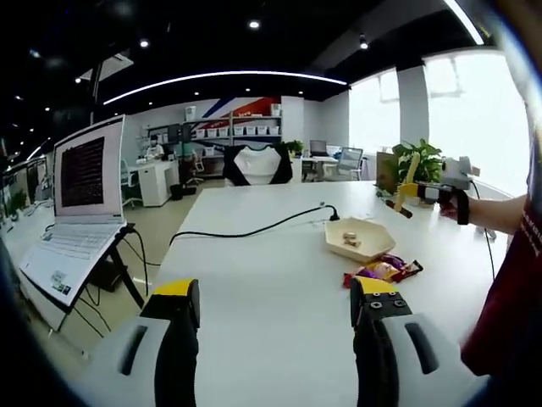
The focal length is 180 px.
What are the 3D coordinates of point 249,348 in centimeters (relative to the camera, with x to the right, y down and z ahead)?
(-3.8, 20.9, 18.8)

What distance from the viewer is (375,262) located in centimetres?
35.8

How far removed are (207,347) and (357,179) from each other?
2.725 m

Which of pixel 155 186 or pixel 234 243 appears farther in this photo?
pixel 155 186

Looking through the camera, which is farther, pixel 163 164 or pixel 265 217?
pixel 163 164

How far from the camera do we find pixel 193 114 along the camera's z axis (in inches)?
162.94

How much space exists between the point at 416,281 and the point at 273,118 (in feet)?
16.537

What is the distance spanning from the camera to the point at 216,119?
4.461m

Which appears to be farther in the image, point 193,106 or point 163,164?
point 193,106

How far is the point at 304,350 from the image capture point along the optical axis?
18.4cm

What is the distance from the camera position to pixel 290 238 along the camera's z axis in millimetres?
497

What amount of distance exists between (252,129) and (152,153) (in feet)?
9.021

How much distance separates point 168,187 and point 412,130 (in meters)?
4.523

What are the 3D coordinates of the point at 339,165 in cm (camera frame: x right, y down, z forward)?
(104.8, -59.5, 280.8)

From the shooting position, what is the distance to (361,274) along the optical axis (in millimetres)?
319

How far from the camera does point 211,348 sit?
0.179 meters

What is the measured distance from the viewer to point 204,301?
26.9 cm

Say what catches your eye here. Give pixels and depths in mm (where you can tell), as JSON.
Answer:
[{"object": "white table", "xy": [254, 288], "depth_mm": 312}, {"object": "open laptop", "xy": [80, 203]}, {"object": "shallow cream container", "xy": [357, 238], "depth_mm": 478}, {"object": "black cable", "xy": [237, 236]}]
